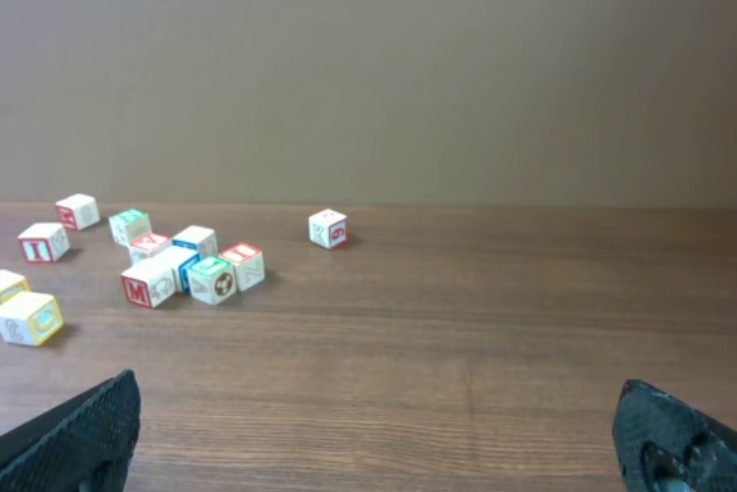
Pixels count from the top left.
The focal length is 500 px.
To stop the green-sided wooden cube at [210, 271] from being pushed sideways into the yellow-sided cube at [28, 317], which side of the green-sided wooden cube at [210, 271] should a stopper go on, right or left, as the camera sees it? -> Left.
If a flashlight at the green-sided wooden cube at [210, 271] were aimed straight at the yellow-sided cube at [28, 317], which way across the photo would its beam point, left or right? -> Left.
